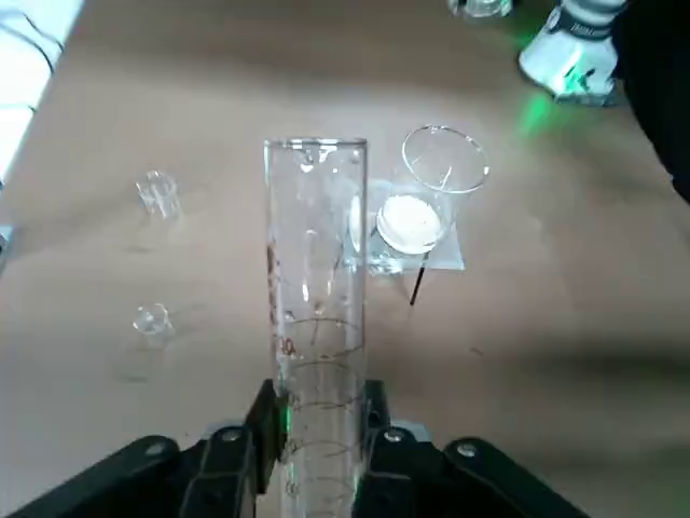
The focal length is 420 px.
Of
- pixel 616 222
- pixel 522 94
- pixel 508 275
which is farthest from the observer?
pixel 522 94

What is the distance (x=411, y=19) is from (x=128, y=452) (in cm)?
109.2

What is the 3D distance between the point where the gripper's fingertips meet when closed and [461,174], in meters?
0.35

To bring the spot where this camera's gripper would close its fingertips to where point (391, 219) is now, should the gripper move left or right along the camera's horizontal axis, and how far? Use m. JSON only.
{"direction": "right", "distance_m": 0.064}

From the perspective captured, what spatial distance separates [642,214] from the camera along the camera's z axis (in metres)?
0.79

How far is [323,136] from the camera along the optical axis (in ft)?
2.46

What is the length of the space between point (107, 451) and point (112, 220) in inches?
12.37

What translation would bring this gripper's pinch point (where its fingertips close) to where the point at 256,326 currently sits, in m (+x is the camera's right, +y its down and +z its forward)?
(-0.114, 0.032, 0.406)

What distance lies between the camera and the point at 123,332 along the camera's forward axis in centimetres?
53.0

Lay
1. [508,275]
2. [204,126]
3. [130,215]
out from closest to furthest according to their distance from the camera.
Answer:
[130,215] → [508,275] → [204,126]

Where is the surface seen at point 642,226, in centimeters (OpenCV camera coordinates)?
(55.1, -7.3, 77.4)

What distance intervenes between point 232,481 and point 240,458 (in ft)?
0.05

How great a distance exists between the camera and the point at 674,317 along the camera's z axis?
0.68 meters

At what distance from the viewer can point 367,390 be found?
13.5cm

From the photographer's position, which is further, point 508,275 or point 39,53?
point 39,53

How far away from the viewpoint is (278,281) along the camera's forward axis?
0.396 feet

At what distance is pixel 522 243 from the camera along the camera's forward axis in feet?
2.32

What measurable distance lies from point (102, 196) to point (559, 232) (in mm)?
747

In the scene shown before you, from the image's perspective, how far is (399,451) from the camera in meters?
0.10

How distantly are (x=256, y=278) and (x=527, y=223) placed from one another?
1.559 feet

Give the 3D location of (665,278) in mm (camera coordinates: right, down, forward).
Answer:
(555, 24, 721)

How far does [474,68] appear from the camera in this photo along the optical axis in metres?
0.93

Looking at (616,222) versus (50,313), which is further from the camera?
(616,222)

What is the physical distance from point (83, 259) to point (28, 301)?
81 millimetres

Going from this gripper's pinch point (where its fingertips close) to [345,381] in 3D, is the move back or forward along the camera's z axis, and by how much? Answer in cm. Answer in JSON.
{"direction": "back", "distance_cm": 2.8}

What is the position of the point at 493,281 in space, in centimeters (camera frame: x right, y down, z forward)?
(23.1, 2.5, 66.1)

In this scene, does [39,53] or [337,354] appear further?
[39,53]
